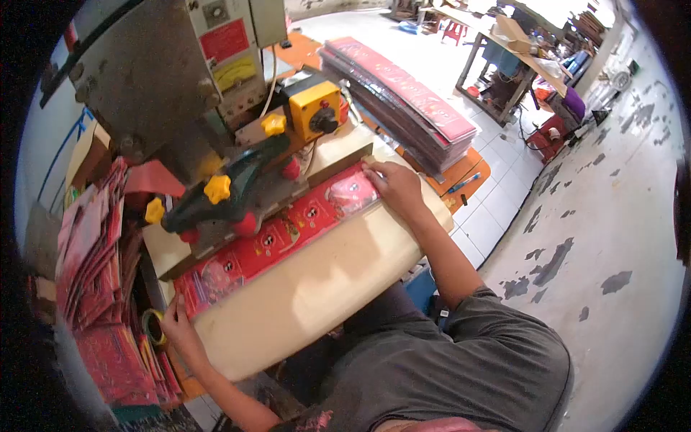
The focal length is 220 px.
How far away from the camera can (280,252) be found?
0.414m

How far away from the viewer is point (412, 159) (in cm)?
53.5

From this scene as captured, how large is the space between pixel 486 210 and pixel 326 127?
1551 mm

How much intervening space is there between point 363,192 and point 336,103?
0.215 m

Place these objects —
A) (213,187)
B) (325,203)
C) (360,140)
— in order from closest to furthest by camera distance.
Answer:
(213,187) < (325,203) < (360,140)

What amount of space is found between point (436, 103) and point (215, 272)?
0.629m

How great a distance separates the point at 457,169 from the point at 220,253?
2.009ft

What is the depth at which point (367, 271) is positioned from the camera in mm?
417

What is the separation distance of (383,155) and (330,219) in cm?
19.8

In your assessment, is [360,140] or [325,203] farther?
[360,140]

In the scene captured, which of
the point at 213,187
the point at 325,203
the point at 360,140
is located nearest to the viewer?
the point at 213,187

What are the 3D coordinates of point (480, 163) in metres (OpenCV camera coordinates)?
(0.366, -0.136, 0.556)

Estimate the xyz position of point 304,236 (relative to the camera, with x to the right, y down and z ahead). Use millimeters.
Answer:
(-98, 53, 431)

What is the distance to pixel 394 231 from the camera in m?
0.455

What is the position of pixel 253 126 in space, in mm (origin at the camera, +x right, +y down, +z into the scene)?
(-174, -147, 337)

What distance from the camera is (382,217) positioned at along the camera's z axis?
1.519ft

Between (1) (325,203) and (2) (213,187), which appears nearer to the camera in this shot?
(2) (213,187)

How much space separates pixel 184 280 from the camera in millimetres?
373

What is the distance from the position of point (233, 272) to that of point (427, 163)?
51.8cm

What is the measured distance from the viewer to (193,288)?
0.366 meters

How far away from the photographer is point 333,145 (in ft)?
1.742

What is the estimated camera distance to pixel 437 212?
0.475m
